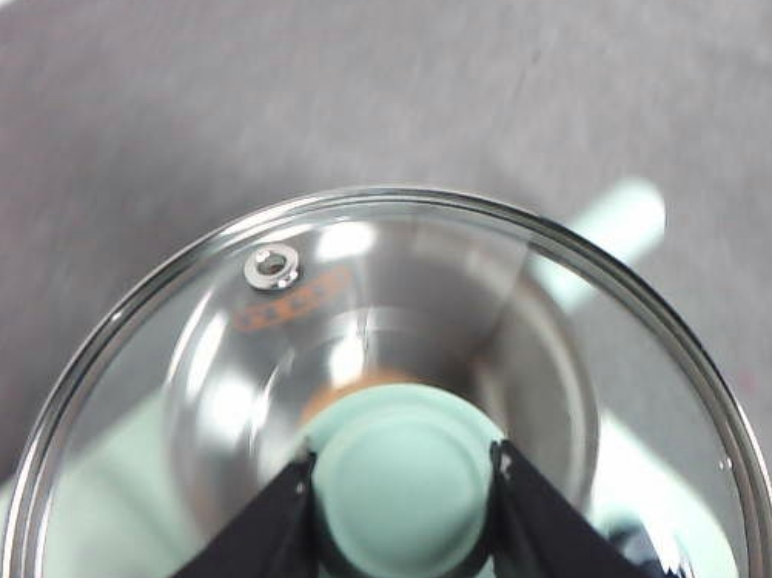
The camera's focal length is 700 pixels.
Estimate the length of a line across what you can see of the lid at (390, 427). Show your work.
Actual span ≈ 15.8 cm
Edge pixels: (38, 424), (750, 432)
Span in the image = √((750 − 38)² + (432 − 424)²) = 712 px
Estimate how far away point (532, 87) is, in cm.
49.9
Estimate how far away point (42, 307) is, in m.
0.41
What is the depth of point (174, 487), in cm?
17.1
